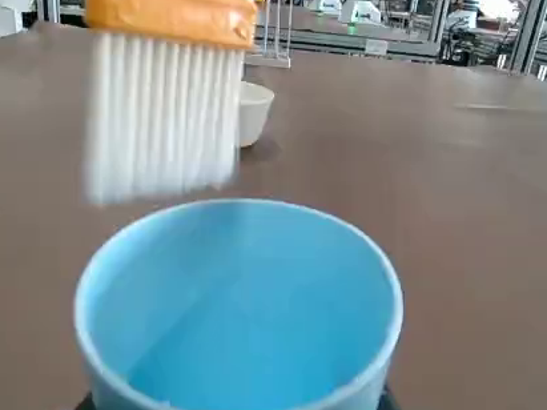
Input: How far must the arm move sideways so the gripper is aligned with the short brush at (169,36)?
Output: Left 17 mm
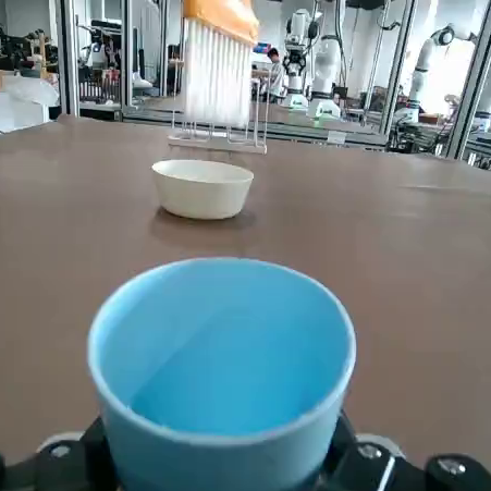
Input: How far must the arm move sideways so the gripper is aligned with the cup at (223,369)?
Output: Left 2 mm
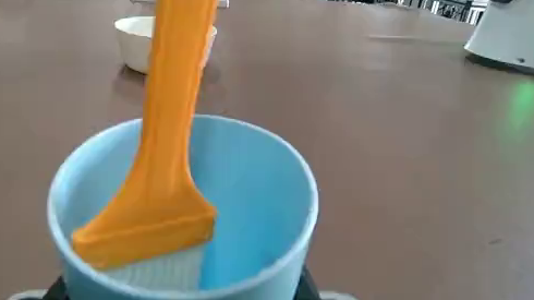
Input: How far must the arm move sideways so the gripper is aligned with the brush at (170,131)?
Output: Left 1 mm
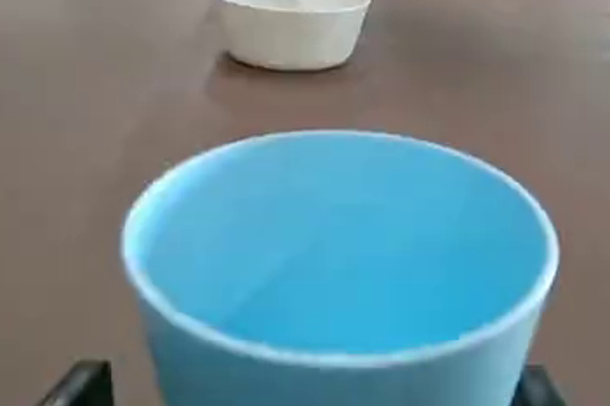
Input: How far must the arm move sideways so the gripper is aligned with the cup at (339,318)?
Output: Right 6 mm
